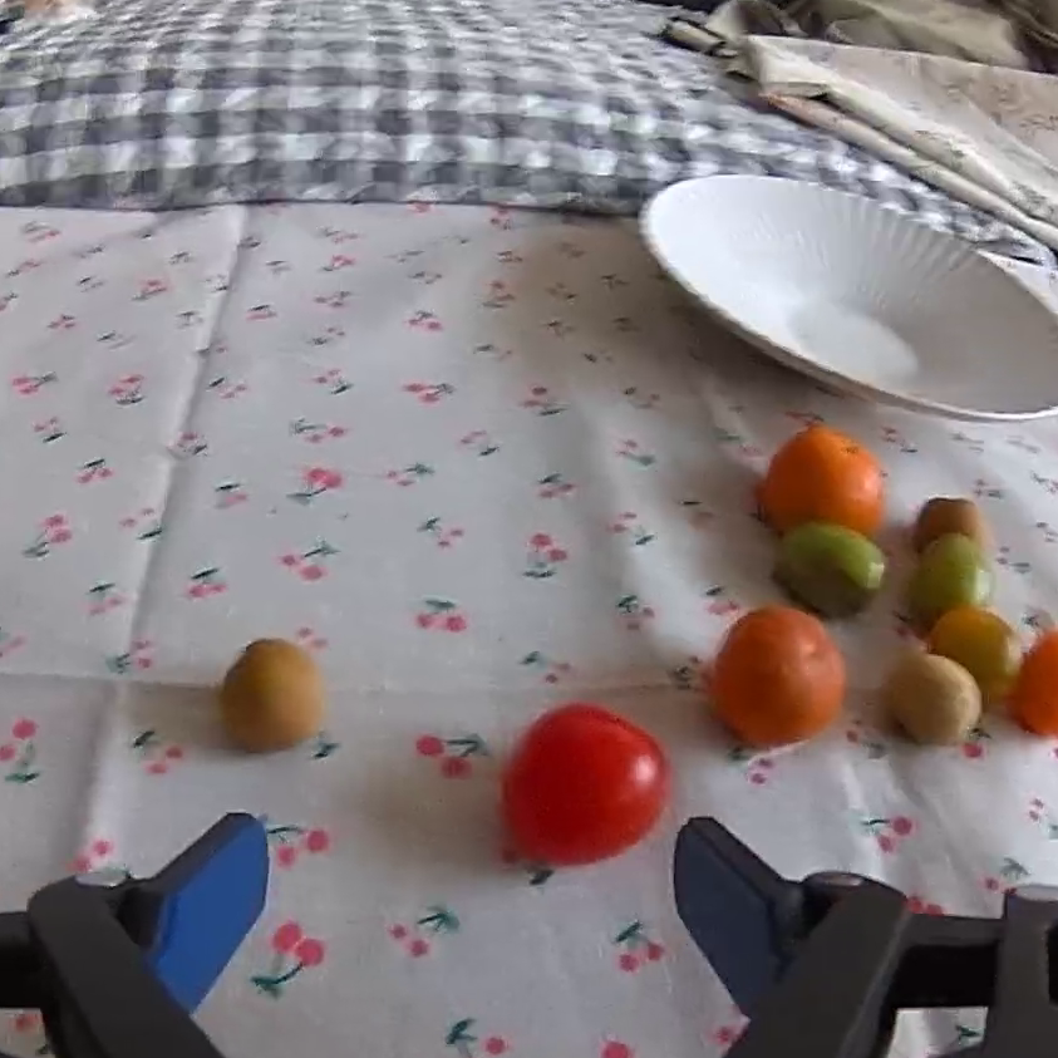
If you swept your gaze across the photo from one side edge to the other, which edge, left or right, should you start from to reach the fuzzy brown kiwi as late as possible?
=> Right.
If you cut the photo vertically between the fuzzy brown kiwi and the glossy red tomato @ column 585, row 782, would the glossy red tomato @ column 585, row 782 be on the right-hand piece?
=> Yes.
